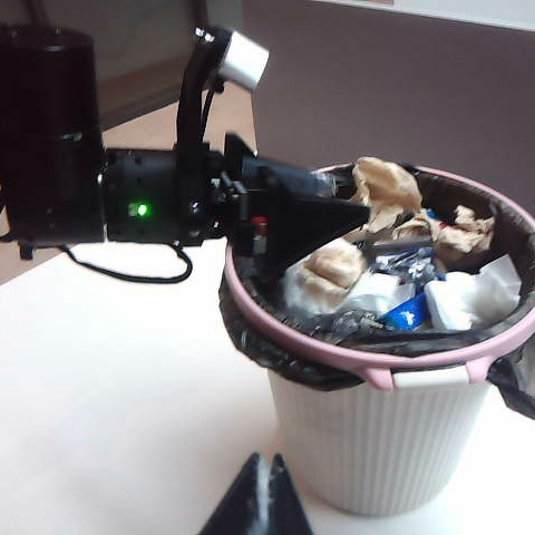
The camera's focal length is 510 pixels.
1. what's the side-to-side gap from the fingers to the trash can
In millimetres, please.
right: 53 millimetres
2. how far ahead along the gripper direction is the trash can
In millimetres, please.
around 195 millimetres
